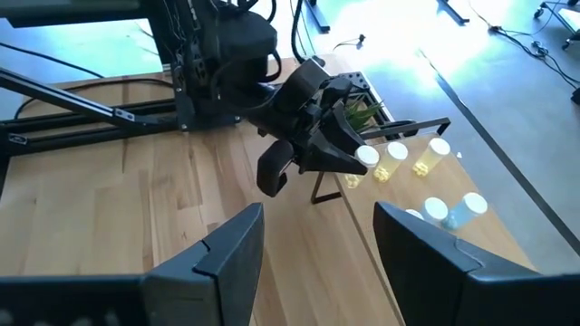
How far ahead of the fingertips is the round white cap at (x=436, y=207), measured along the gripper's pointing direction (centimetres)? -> 19.3
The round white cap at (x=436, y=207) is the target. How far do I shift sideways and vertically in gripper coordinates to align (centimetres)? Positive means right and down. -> (14.6, 10.6)
